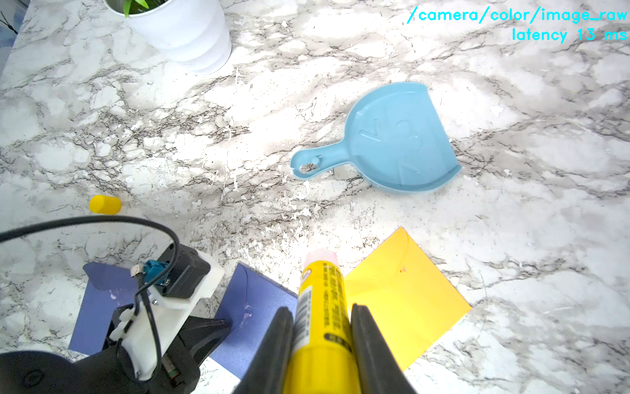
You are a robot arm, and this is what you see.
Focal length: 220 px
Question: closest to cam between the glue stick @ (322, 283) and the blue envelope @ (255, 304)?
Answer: the glue stick

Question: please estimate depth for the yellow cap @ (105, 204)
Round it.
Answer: Around 13 inches.

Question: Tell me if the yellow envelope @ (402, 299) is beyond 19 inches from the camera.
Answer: no

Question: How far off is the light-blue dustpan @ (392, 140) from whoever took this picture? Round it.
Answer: Around 12 inches.

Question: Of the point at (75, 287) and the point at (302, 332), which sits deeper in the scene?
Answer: The point at (75, 287) is the more distant one.

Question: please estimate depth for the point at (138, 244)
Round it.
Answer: I'd estimate 13 inches.

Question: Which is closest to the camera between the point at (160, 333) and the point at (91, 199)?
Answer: Closer: the point at (160, 333)

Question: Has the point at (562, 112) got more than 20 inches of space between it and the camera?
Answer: no

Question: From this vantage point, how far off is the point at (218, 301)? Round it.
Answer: Around 11 inches.

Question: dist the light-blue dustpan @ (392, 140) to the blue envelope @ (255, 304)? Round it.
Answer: My estimate is 11 inches.

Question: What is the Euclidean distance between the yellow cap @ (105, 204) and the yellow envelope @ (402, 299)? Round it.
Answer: ~17 inches

